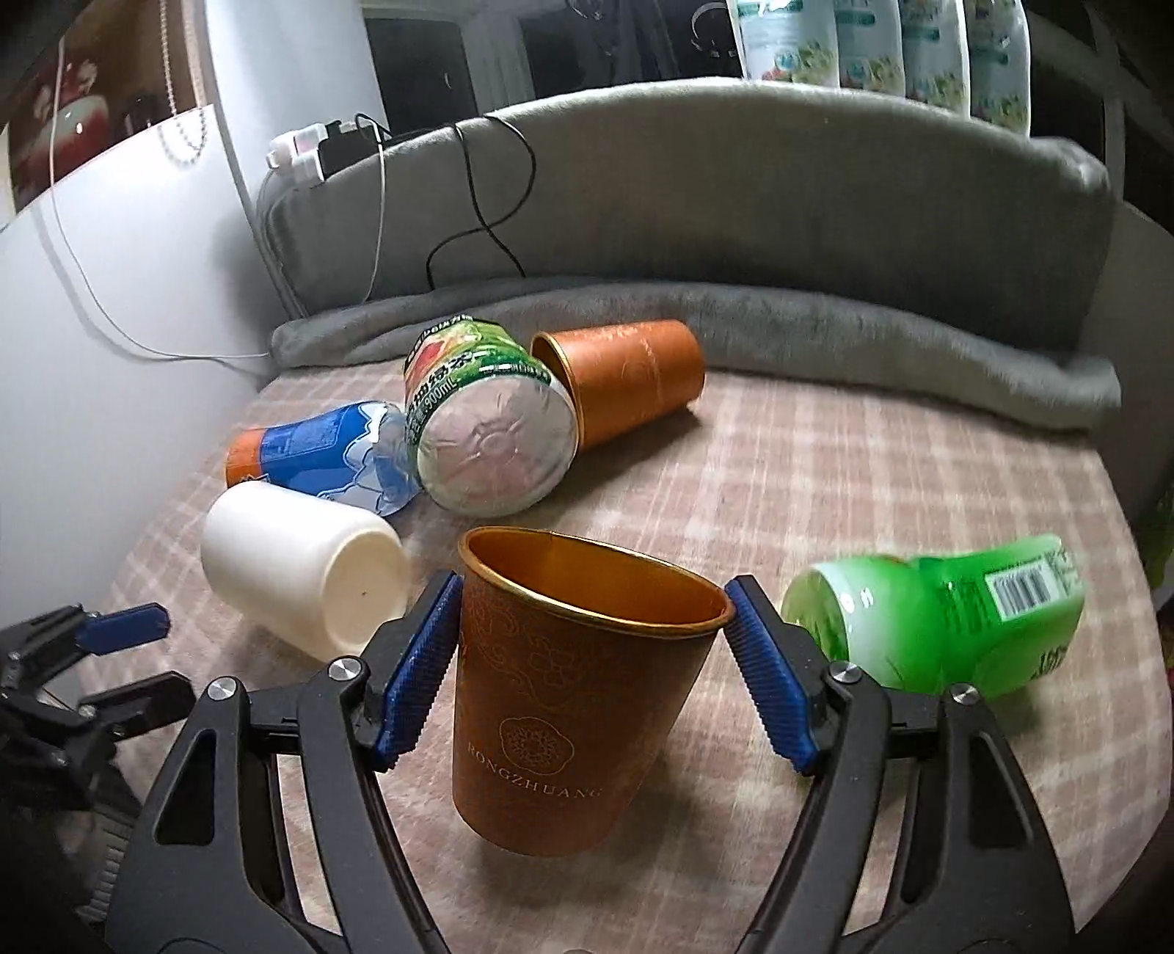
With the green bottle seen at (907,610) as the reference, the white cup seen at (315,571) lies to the left in the picture.
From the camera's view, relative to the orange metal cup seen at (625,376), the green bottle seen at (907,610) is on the right.
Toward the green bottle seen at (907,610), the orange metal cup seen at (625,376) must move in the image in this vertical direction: down.
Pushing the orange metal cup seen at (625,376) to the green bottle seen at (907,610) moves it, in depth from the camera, closer
